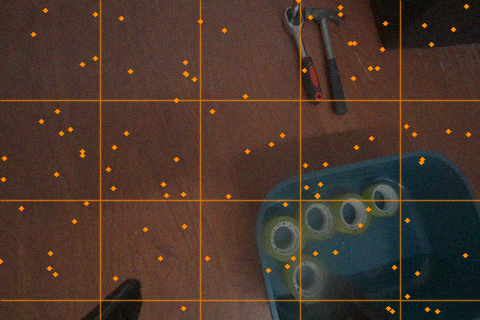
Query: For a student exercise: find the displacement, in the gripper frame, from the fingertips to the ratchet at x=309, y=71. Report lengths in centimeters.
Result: right: 10.7 cm / up: 7.7 cm / forward: 25.7 cm
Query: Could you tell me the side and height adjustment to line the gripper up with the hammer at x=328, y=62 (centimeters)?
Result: right: 14.2 cm / up: 8.8 cm
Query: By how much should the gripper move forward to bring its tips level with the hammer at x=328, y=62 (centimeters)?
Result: about 27.9 cm
